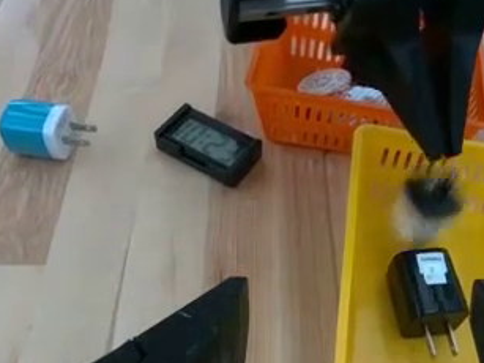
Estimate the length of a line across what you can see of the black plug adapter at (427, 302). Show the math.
Real size ≈ 3.6 cm
Endpoints: (395, 311), (462, 294)
Size in pixels = sqrt((462 - 395)^2 + (311 - 294)^2) = 69 px
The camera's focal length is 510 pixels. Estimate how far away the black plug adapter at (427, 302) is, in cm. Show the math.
Depth = focal length * real size / size in pixels = 510 * 3.6 / 69 = 26.6 cm
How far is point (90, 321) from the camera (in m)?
0.269
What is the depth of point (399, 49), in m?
0.233
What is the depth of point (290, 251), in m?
0.307
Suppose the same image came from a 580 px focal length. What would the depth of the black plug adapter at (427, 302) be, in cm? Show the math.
Depth = focal length * real size / size in pixels = 580 * 3.6 / 69 = 30.3 cm
